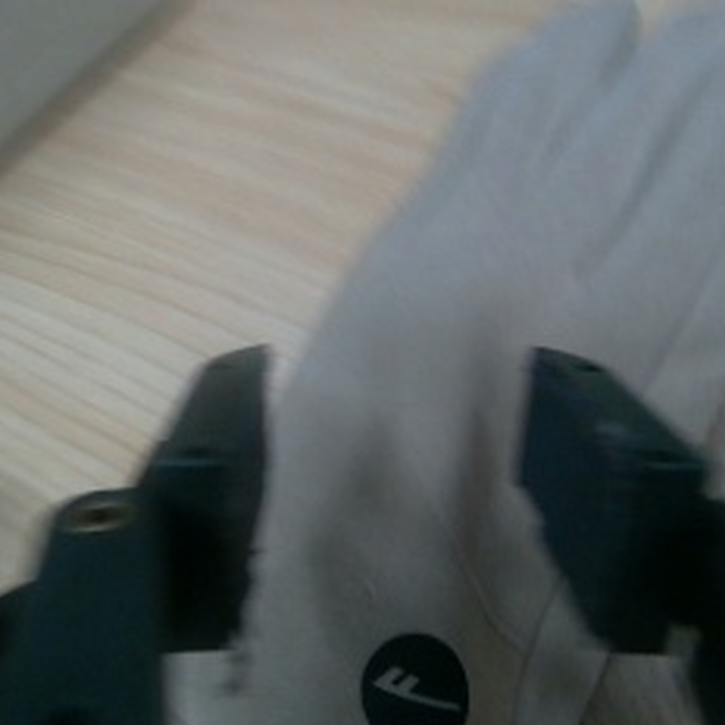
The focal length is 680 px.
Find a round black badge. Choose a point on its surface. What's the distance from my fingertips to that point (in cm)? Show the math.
Where the fingertips would meet: at (383, 426), depth ≈ 11.2 cm
Round black badge: at (410, 685), depth ≈ 10.3 cm
Ahead = object depth - fingertip depth = 10.3 - 11.2 = -0.9 cm
Right of the fingertips ≈ 0.4 cm
Down from the fingertips ≈ 3.9 cm
Distance = sqrt(ahead^2 + right^2 + down^2) = sqrt((-0.9)^2 + 0.4^2 + 3.9^2) = 4.0 cm
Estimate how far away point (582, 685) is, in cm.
9.5
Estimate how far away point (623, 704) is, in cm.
9.3
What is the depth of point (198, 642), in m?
0.079
